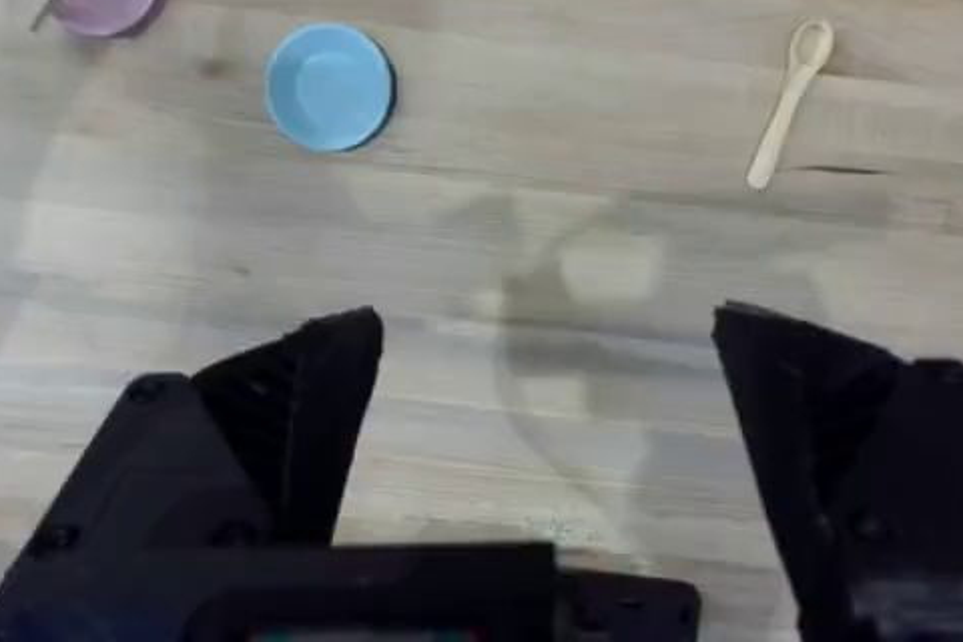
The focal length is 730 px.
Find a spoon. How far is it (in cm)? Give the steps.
Location: (789, 101)
Endpoints: (764, 187), (819, 20)
Apparent size = sqrt((819 - 764)^2 + (187 - 20)^2) = 176 px
True size ≈ 11.0 cm
Depth = focal length * true size / apparent size = 730 * 11.0 / 176 = 45.6 cm
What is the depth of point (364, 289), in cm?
47.3
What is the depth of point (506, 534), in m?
0.48
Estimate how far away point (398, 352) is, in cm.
47.4
